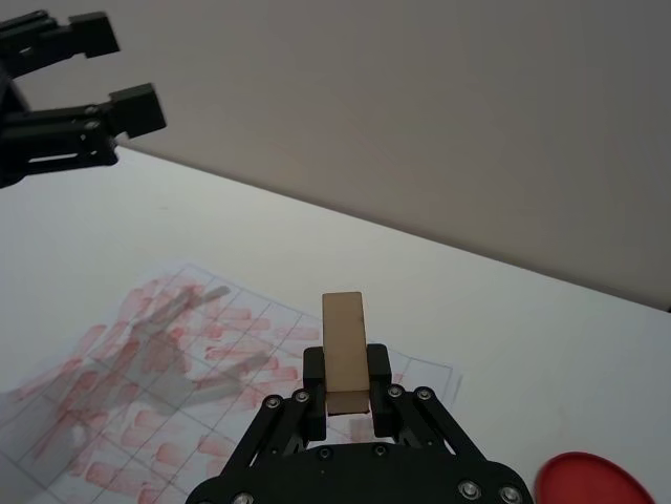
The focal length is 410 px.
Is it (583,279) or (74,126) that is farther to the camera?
(583,279)

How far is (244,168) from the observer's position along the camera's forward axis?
1.716 feet

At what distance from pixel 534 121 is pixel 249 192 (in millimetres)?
302

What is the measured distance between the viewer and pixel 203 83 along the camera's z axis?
0.480m

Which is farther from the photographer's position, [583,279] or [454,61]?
[583,279]

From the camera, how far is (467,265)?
1.253 feet

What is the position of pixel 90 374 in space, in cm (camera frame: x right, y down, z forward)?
(-19.2, 9.6, 32.3)

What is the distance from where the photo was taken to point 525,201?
356mm

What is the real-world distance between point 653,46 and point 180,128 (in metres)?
0.493

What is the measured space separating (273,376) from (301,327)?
4.8cm

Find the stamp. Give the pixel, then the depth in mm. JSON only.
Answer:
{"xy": [345, 354], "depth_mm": 166}

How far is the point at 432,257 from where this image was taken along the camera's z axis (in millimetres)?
393

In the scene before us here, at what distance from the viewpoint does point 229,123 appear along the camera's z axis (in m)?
0.494

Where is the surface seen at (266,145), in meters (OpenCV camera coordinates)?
(-0.079, -0.125, 0.483)

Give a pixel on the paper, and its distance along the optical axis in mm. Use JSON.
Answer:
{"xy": [190, 368], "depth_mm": 321}

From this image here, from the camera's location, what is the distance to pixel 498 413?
11.05 inches

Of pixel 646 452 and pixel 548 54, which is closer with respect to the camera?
pixel 646 452

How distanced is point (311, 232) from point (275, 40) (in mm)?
190

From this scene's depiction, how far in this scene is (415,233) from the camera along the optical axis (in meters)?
0.435
